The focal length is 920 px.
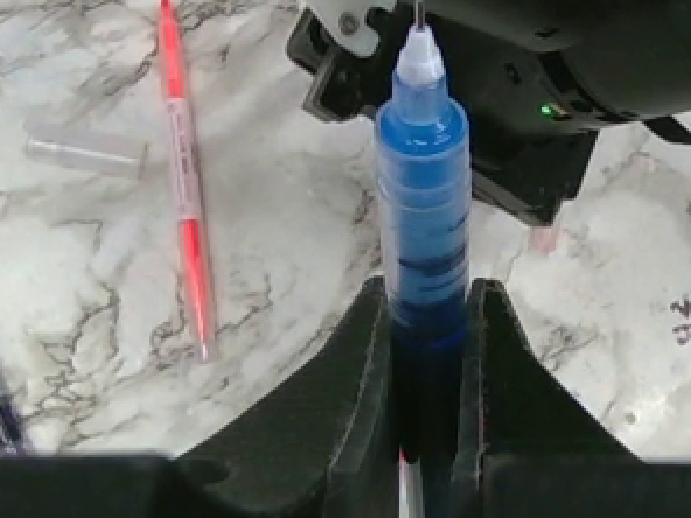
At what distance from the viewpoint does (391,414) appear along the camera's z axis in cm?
9.3

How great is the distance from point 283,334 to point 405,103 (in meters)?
0.277

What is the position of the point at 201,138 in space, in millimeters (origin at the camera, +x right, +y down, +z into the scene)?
(-56, -48, 370)

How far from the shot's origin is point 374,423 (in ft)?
0.301

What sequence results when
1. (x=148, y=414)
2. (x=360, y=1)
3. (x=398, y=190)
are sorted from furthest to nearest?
(x=148, y=414), (x=360, y=1), (x=398, y=190)

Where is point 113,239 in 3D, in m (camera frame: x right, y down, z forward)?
(-0.085, -0.008, 0.357)

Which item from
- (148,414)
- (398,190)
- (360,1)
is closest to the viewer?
(398,190)

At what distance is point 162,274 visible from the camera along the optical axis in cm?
35.7

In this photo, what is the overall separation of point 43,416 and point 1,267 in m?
0.056

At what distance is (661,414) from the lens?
375mm

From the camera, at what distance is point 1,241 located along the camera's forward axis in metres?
0.351

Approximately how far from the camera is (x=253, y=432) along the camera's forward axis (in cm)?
8.9

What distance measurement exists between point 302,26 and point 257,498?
21.6cm

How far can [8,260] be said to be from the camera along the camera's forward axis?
0.351 m

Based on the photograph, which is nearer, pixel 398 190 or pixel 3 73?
pixel 398 190

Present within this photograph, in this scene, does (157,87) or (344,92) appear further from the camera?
(157,87)

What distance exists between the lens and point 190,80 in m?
0.373

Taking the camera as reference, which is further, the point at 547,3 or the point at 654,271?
the point at 654,271

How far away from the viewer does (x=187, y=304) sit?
14.03 inches

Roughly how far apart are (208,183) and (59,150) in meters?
0.055

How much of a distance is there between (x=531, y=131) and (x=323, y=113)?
0.190ft

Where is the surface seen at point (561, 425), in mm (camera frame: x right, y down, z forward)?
(21, 16, 86)

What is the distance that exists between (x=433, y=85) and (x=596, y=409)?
31.1cm
